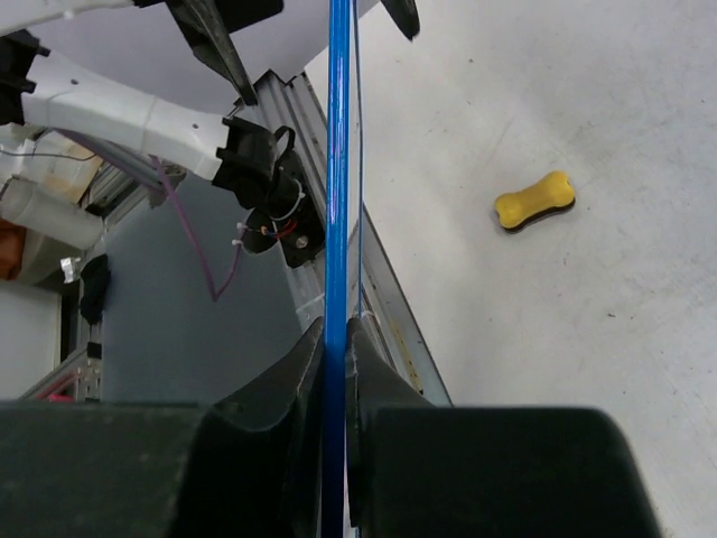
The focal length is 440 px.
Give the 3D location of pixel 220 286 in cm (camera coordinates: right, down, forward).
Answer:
(-21.2, 1.6, 67.1)

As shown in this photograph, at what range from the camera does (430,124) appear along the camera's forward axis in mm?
557

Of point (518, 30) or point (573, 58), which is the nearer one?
point (573, 58)

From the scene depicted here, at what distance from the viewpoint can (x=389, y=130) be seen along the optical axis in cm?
59.4

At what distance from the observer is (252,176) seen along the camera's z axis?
0.53 meters

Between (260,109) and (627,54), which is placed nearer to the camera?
(627,54)

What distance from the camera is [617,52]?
45.3 centimetres

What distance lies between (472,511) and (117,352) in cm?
85.7

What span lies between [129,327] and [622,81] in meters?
0.80

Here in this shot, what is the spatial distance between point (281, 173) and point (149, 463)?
0.57m

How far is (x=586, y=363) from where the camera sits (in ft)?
1.21

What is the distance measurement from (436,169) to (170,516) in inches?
20.67

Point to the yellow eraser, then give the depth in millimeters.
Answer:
(536,202), 422 millimeters

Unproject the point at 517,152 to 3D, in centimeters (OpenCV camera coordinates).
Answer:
(17.2, -13.3, 47.6)

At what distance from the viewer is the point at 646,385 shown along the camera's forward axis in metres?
0.34

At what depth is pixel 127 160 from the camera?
2.526ft

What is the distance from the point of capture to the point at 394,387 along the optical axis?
8.8 cm

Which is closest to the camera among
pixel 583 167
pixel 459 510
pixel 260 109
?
pixel 459 510
